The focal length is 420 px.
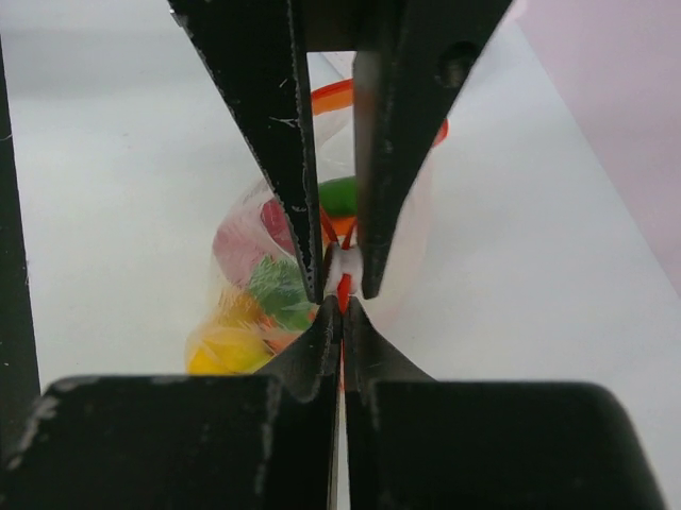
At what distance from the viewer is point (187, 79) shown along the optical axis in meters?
0.461

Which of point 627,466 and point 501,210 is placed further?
point 501,210

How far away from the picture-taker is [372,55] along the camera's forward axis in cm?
10.0

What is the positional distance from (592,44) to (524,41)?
0.144 metres

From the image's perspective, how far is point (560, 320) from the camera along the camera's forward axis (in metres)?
0.472

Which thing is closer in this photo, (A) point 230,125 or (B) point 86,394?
(B) point 86,394

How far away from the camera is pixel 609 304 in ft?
1.638

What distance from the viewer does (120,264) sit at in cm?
37.0

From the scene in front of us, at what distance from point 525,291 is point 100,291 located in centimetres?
44.3

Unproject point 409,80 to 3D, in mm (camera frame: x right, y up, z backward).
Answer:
(14, 39, -89)

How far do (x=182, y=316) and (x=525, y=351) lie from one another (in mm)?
356

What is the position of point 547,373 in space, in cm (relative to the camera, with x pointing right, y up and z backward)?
(22.1, -12.5, -44.1)

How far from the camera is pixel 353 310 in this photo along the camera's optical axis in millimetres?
125

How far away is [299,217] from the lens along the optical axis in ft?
0.387

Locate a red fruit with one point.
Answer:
(268,228)

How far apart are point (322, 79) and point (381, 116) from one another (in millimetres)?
457

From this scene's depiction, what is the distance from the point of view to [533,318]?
464mm

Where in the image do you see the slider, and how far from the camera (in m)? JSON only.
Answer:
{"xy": [336, 268], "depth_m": 0.140}

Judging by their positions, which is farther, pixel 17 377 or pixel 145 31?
pixel 145 31
